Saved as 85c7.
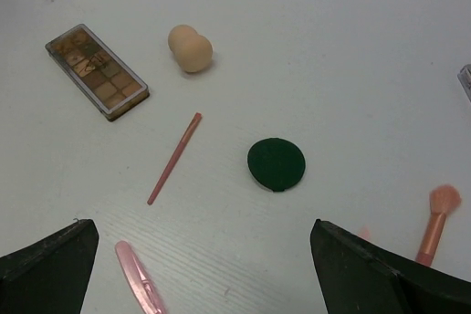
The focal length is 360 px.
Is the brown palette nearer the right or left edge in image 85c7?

left

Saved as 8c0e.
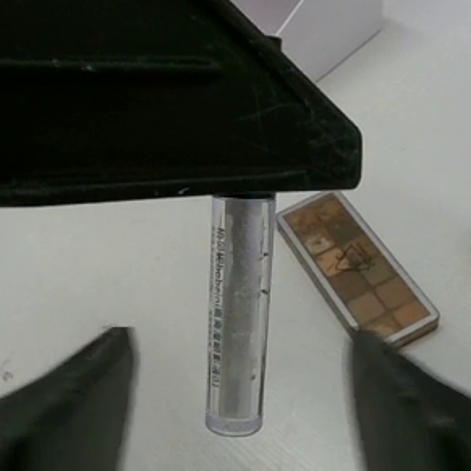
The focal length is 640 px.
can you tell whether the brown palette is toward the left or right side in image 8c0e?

right

